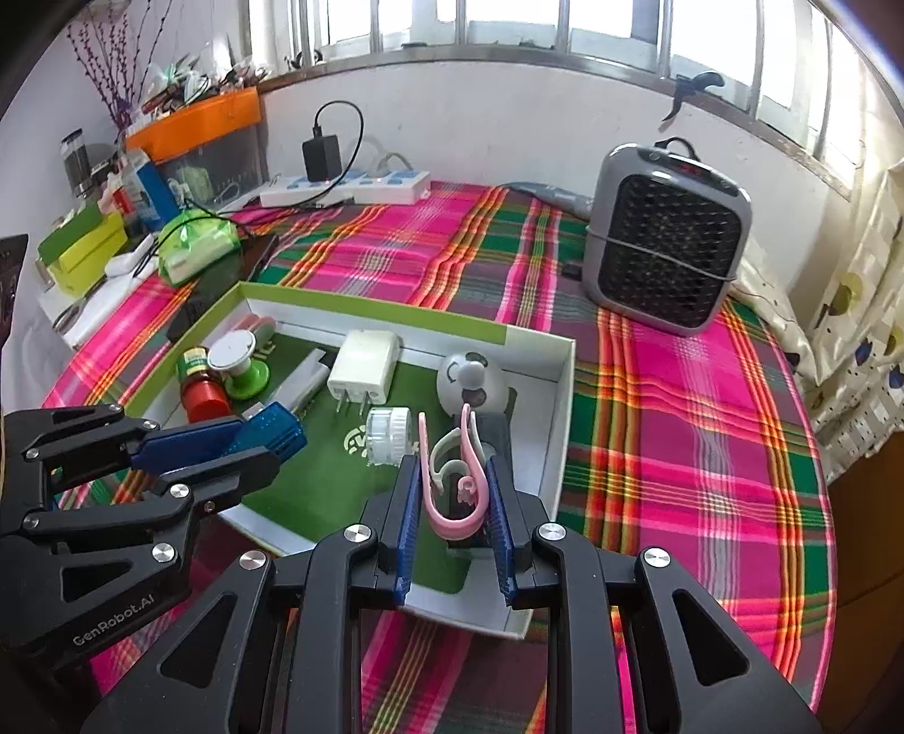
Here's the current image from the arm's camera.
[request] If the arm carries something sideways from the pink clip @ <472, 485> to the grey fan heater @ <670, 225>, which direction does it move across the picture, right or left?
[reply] right
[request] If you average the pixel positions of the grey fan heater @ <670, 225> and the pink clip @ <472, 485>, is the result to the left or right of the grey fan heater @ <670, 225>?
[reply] left
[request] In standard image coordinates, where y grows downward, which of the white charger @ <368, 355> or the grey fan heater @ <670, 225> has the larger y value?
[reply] the white charger
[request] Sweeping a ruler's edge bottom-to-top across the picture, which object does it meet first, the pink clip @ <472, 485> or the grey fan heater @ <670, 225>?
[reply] the pink clip
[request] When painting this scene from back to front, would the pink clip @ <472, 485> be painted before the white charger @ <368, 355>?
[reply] no
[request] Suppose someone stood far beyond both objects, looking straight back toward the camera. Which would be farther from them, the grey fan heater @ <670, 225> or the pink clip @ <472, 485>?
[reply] the pink clip
